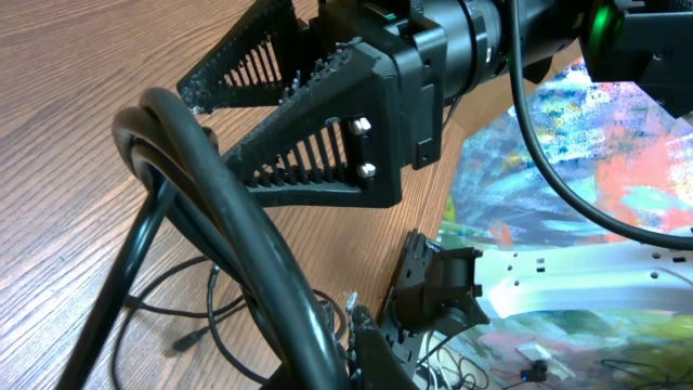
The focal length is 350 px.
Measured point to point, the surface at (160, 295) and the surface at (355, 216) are 299 mm apart.
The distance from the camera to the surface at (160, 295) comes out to 376 mm.
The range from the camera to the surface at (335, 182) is 147 mm.
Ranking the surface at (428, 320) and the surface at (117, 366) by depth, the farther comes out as the surface at (428, 320).
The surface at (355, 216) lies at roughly 571 mm from the camera.
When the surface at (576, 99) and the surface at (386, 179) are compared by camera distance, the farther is the surface at (576, 99).
